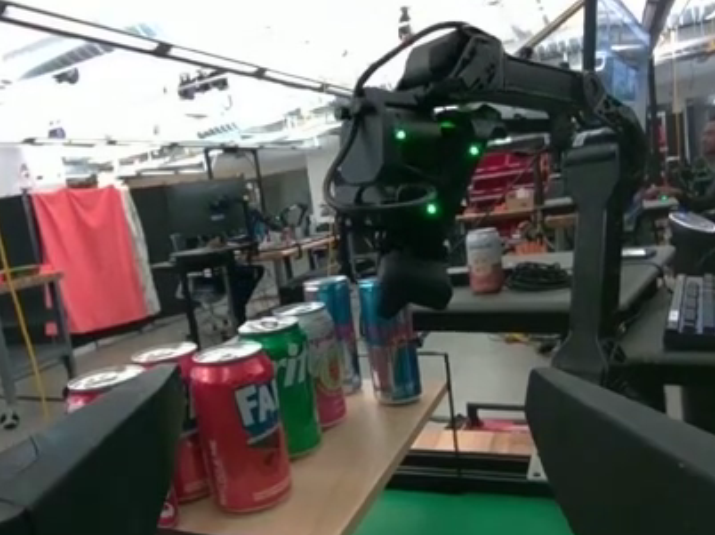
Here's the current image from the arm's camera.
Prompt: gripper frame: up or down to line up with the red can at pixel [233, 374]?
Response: down

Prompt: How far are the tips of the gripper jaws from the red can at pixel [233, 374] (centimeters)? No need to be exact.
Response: 32 cm

